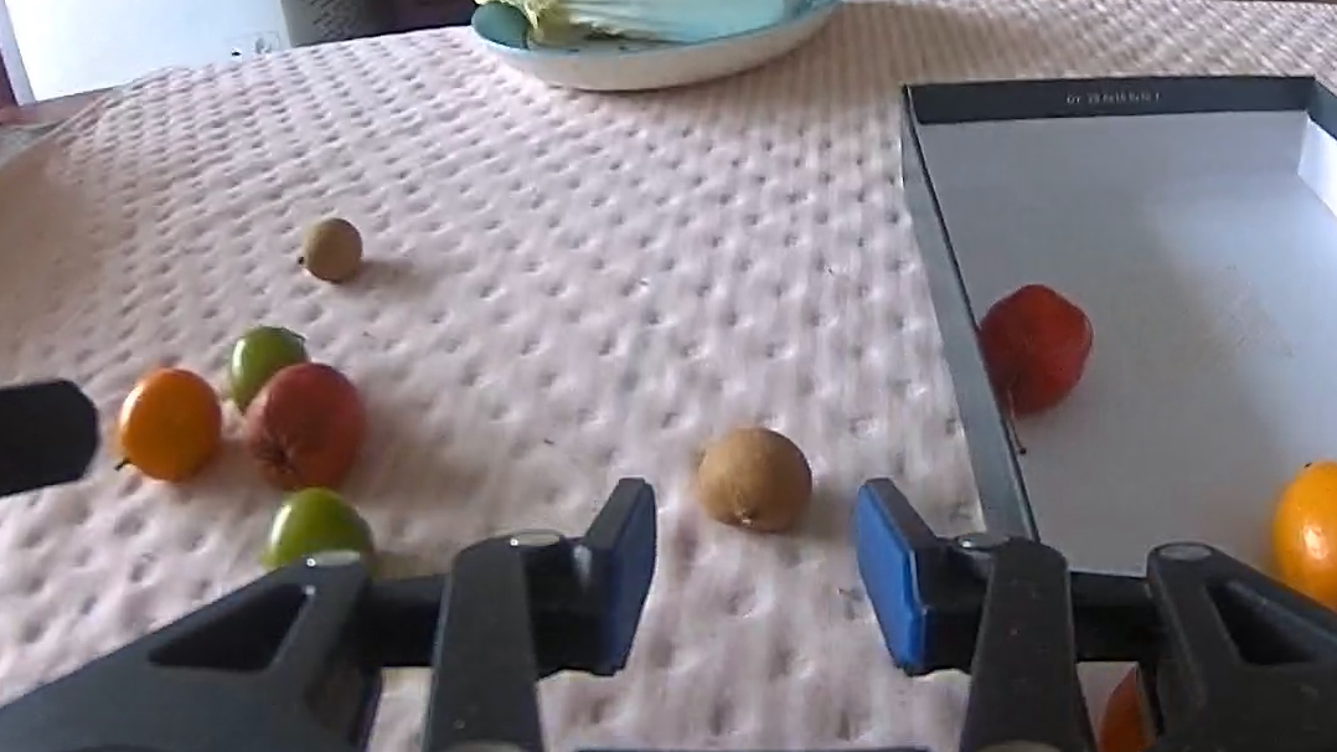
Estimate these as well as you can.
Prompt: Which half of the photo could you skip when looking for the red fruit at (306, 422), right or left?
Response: Right.

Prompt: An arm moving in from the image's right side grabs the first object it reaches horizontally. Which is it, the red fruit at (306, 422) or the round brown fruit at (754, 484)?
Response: The round brown fruit.

